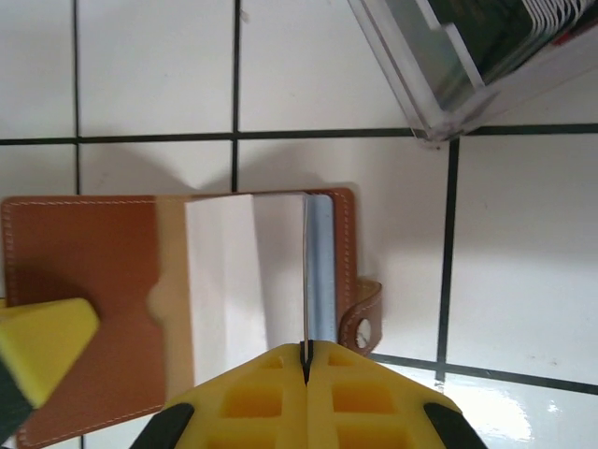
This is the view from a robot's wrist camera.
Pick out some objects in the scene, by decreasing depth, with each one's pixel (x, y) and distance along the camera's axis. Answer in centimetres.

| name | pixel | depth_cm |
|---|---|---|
| brown leather card holder | [125, 255] | 16.7 |
| clear plastic box | [434, 78] | 14.2 |

